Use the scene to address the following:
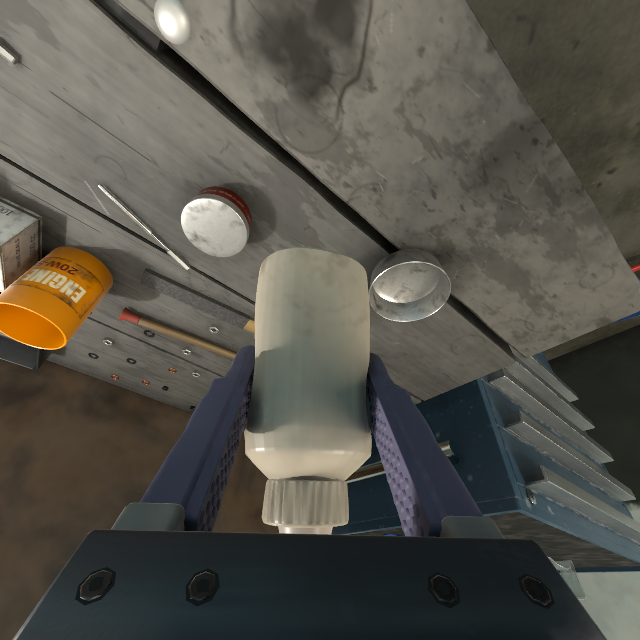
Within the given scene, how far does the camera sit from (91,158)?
287 millimetres

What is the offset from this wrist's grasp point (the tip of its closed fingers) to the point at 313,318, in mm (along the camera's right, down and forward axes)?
(3, -24, -31)

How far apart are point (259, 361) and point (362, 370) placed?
0.045 metres

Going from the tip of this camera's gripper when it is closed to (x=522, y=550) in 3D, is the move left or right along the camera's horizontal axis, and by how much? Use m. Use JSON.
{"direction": "right", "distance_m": 0.042}

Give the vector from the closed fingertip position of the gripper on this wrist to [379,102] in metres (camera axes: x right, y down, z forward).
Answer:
(0.052, -0.194, 0.075)

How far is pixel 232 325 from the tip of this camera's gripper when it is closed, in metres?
0.304

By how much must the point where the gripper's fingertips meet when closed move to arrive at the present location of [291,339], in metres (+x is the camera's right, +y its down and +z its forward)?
(-0.007, -0.015, -0.037)

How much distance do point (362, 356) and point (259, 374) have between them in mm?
46

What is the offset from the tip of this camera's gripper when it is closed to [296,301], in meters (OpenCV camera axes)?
(-0.005, -0.032, -0.027)

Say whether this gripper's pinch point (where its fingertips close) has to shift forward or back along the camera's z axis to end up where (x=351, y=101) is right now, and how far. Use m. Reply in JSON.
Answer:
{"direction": "forward", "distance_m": 0.076}

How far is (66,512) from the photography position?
18.22 inches

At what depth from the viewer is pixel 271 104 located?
24.7 cm

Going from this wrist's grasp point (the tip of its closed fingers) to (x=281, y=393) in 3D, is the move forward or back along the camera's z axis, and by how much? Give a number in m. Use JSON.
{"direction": "back", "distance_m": 0.047}

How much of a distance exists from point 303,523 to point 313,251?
116 millimetres

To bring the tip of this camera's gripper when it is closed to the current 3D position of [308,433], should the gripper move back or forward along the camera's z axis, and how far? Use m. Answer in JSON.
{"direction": "back", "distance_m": 0.053}

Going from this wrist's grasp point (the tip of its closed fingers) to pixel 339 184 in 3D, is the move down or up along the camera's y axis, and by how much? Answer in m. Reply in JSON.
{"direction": "up", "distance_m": 0.151}

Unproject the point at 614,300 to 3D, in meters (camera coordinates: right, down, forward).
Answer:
(0.352, -0.023, 0.367)

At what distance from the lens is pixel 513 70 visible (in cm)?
83.0

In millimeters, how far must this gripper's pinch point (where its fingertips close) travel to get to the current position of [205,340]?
348

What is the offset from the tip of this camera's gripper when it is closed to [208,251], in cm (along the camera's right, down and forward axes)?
(-10.9, -9.4, 15.0)
